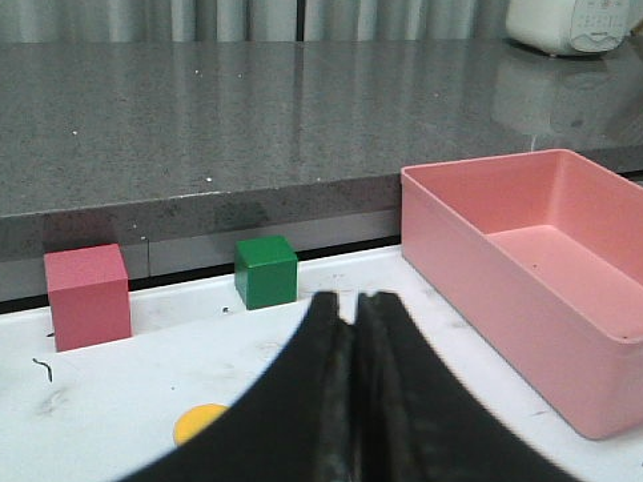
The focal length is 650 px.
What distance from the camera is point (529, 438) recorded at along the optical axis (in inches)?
19.58

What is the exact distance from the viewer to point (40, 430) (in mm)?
494

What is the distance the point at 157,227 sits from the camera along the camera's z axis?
2.046 ft

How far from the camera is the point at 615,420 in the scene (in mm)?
484

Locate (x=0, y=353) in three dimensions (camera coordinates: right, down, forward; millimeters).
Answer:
(-260, 90, 562)

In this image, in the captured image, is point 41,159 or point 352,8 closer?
point 41,159

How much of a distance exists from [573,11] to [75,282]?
40.58 inches

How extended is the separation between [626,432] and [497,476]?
0.51 m

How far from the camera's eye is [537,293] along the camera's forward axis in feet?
1.68

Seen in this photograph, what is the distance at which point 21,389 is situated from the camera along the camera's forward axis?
52.9 cm

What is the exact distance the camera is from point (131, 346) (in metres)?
0.58

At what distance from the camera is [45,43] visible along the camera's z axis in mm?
1081

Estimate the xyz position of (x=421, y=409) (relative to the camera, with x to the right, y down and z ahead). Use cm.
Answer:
(1.2, 2.0, 7.8)

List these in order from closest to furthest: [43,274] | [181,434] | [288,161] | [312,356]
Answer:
[312,356] < [181,434] < [43,274] < [288,161]

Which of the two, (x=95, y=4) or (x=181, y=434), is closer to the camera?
(x=181, y=434)

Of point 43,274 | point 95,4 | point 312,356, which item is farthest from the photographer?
point 95,4

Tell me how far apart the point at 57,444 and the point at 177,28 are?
33.30 inches

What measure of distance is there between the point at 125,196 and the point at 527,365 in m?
0.38

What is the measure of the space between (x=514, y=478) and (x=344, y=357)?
0.04 m

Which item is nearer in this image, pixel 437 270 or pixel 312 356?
pixel 312 356

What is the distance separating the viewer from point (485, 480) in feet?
0.21

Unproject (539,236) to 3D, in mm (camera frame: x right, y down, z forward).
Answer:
(268, -5, 789)

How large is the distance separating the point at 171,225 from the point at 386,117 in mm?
359
